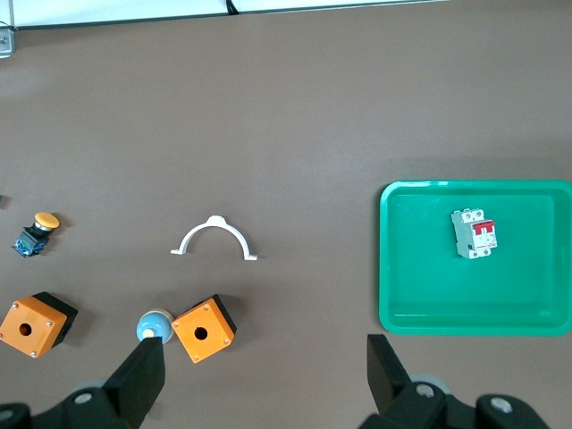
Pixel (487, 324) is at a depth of 59 centimetres.
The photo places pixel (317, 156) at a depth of 61 centimetres.
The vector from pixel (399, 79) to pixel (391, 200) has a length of 21 centimetres.
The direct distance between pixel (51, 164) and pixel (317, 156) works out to 48 centimetres.
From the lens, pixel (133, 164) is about 62 centimetres away.
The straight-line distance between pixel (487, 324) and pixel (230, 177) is 52 centimetres.
